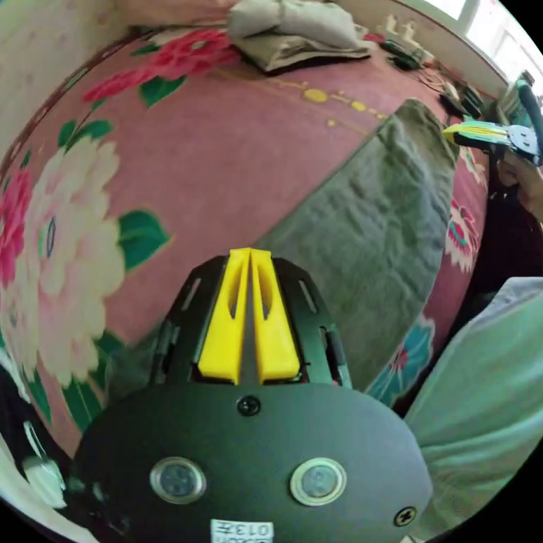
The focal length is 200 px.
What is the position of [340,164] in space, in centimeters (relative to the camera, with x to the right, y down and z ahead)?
(17.0, -25.0, 41.4)

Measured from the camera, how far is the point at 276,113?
0.432 meters

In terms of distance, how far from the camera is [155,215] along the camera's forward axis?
1.251 feet

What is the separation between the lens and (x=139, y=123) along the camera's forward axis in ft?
1.374

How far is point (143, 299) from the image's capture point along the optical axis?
1.165 ft

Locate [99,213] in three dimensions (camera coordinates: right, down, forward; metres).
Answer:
(-0.453, -0.146, 0.377)

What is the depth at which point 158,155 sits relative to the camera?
1.325 feet

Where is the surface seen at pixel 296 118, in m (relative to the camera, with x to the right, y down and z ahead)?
(0.079, -0.409, 0.431)

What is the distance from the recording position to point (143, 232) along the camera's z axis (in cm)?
37.5

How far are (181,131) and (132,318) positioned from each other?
49.7 cm

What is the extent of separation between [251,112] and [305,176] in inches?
10.15

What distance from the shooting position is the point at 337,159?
416 mm

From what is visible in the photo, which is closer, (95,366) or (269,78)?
(95,366)

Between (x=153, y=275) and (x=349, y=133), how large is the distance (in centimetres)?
60.0

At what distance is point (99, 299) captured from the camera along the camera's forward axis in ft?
1.144

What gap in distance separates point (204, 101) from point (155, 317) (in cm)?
62.1

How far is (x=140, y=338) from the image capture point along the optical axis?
0.344m

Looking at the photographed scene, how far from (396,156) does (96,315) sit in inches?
34.10

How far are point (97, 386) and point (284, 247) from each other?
0.561m
